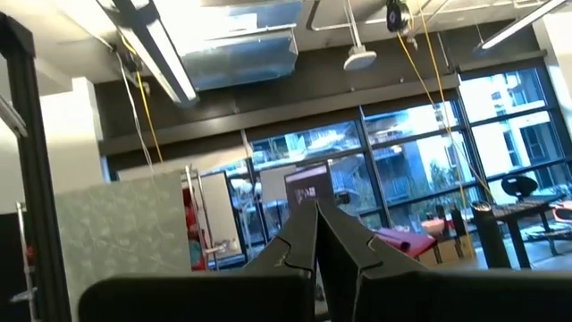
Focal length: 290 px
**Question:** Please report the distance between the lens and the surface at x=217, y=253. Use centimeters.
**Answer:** 273.5 cm

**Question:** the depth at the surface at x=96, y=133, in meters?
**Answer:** 3.327 m

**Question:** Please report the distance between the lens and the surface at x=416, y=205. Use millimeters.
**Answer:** 3922 mm

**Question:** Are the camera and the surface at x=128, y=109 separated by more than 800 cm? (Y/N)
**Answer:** N

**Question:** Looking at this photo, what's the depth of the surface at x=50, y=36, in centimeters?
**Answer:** 275.1 cm

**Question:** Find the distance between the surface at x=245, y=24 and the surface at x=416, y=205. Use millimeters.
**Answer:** 3073 mm

